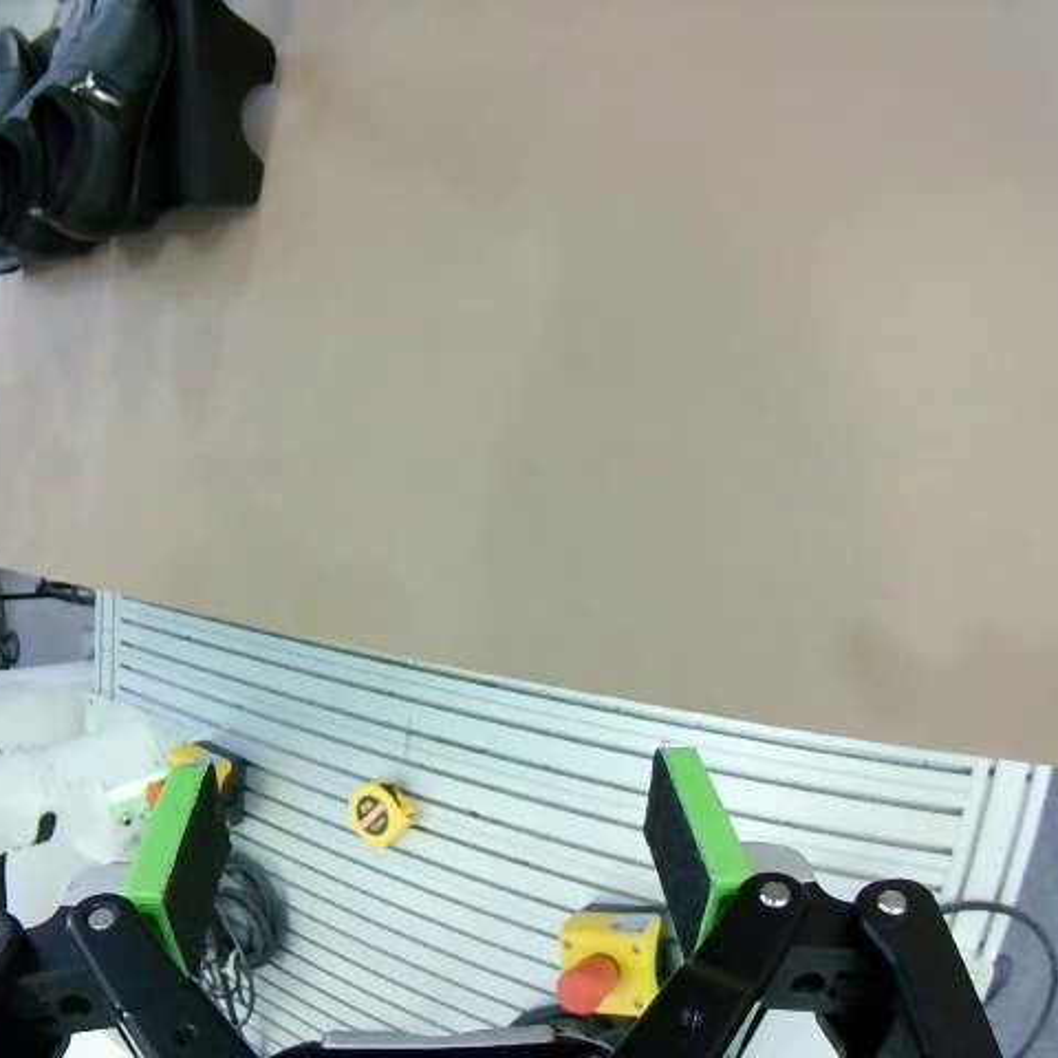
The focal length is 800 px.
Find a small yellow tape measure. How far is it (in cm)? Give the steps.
Location: (382, 814)
Edges: (357, 790), (401, 834)
Size in the image = sqrt((401 - 357)**2 + (834 - 790)**2) = 62 px
Physical size ~ 5.8 cm
Depth = focal length * physical size / size in the image = 800 * 5.8 / 62 = 74.8 cm
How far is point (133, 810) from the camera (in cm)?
86.2
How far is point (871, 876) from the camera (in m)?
0.474
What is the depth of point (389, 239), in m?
0.544
